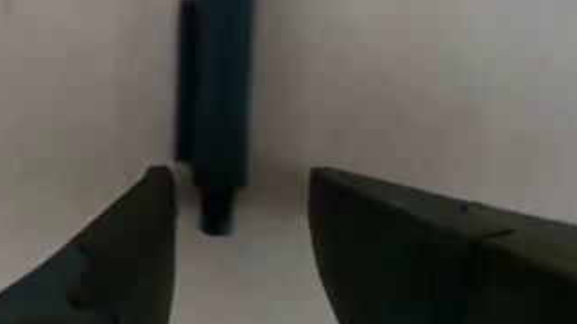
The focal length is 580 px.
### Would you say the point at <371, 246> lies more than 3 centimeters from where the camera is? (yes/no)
Yes

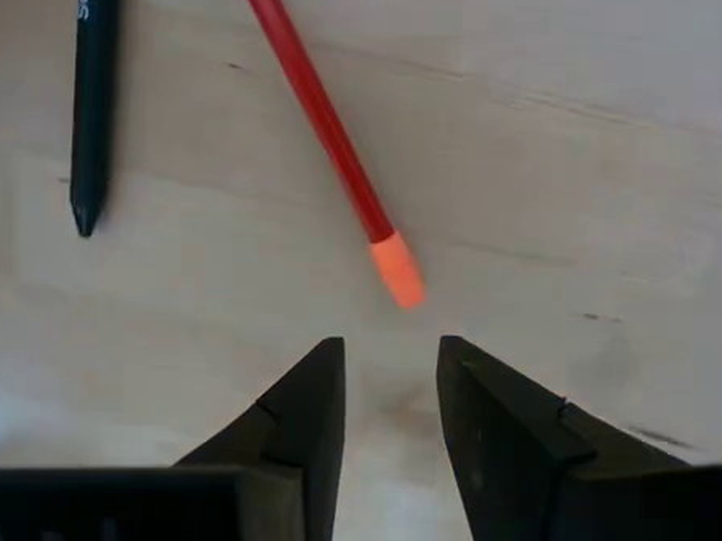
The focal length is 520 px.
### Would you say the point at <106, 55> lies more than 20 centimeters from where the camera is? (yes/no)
No

